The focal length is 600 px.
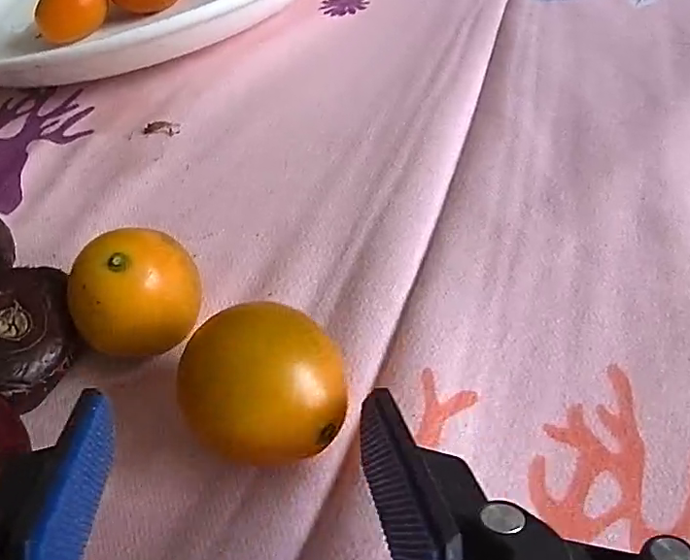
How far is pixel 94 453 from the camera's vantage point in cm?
9.6

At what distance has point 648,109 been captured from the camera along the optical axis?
0.20 m

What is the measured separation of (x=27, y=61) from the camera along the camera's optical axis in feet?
0.70

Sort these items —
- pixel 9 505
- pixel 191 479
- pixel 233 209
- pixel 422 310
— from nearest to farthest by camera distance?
pixel 9 505, pixel 191 479, pixel 422 310, pixel 233 209

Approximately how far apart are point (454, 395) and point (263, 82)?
16.1cm

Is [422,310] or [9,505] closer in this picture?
[9,505]

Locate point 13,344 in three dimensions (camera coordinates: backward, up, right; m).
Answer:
(-0.147, -0.019, -0.091)

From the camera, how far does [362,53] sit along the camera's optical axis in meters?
0.25

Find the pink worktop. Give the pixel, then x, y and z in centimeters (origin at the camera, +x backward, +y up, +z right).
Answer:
(576, 193), at (-18.4, 2.7, 7.6)

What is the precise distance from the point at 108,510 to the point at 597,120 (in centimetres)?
20.4

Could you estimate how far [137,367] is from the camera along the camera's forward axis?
0.16m

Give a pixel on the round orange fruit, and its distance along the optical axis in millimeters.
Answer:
[262, 382], 112 millimeters

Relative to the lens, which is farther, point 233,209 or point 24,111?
point 24,111

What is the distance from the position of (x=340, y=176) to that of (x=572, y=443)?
0.380 feet

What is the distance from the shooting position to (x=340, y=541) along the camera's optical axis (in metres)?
0.13

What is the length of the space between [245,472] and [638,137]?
0.566 ft

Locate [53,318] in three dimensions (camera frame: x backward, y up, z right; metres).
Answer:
(-0.153, -0.012, -0.080)

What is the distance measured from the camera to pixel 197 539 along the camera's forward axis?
12.8cm

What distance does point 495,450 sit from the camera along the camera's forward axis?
0.450 feet
